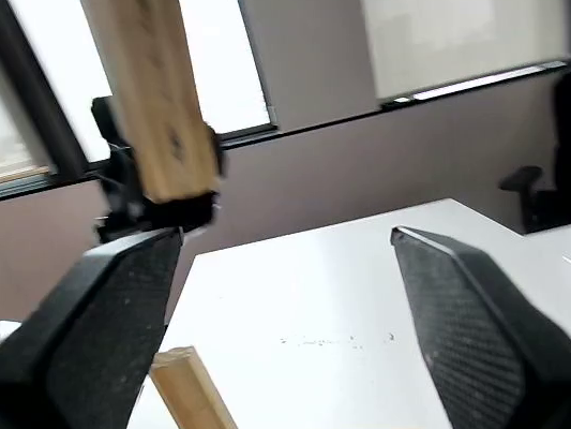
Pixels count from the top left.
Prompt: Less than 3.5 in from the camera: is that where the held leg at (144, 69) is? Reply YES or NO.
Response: NO.

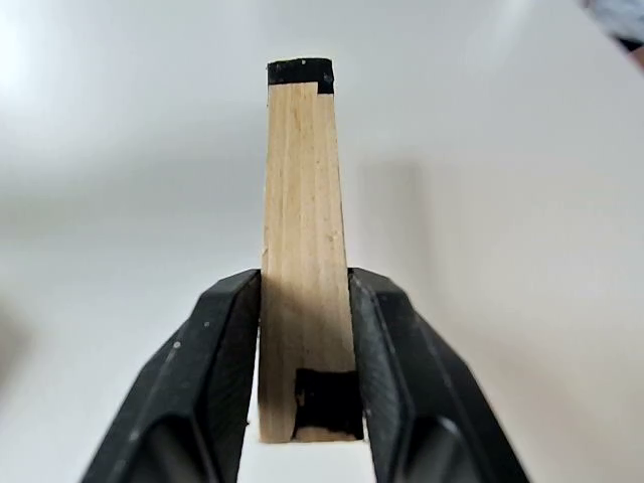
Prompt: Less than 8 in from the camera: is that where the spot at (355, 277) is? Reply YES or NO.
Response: YES.

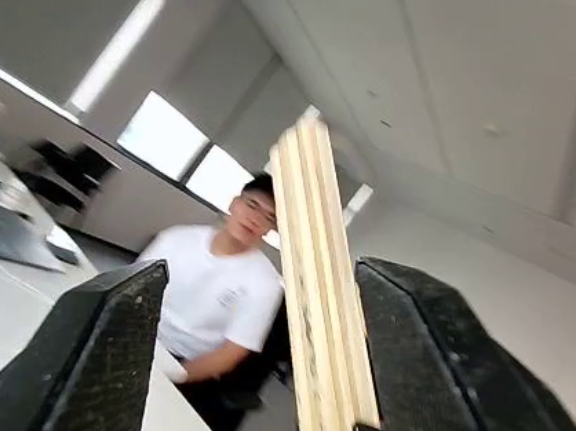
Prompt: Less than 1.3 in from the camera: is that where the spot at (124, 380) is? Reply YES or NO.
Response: NO.

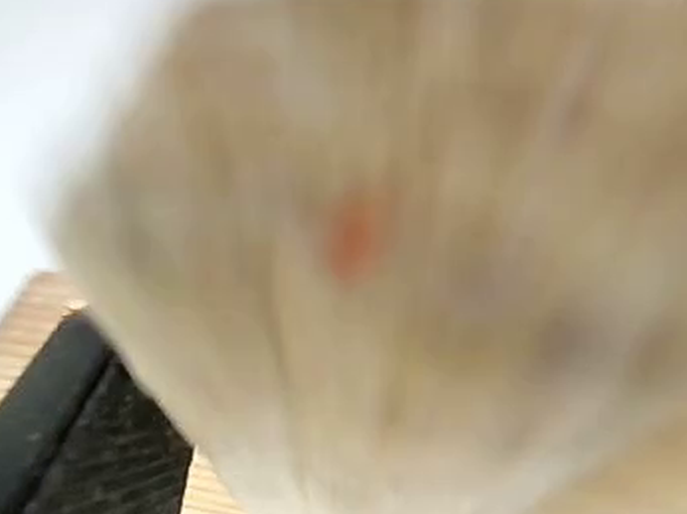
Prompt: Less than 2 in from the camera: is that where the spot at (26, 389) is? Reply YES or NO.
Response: NO.

